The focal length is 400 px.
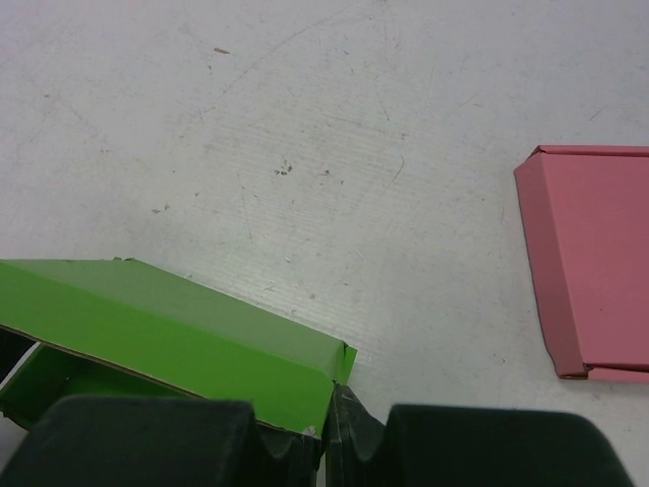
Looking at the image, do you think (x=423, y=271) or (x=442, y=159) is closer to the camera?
(x=423, y=271)

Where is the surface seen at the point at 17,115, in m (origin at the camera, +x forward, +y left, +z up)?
(0.266, 0.206, 0.086)

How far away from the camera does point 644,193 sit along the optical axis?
0.692 ft

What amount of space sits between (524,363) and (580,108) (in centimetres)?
17.8

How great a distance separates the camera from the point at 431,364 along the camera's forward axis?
20.4 centimetres

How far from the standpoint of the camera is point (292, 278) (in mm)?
222

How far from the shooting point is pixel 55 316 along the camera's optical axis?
0.10 m

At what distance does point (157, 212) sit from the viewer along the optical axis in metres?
0.24

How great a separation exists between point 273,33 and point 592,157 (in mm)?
227

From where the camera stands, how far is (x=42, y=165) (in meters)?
0.25

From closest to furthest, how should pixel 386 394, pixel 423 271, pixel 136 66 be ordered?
pixel 386 394, pixel 423 271, pixel 136 66

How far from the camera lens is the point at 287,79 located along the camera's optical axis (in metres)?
0.28

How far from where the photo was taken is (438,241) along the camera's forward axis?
22.9 cm

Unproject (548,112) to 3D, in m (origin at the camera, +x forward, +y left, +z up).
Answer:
(0.263, -0.150, 0.087)

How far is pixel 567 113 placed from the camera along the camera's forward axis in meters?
0.26

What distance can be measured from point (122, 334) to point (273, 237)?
13.1 centimetres

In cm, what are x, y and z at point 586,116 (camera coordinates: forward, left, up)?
(26.2, -17.5, 8.4)

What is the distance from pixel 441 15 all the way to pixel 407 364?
25.5 centimetres

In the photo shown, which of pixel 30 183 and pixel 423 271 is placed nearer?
pixel 423 271

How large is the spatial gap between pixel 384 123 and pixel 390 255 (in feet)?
0.30

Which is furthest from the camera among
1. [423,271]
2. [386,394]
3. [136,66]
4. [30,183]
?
[136,66]

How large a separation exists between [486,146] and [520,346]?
0.12 meters

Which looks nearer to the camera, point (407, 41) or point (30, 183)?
point (30, 183)
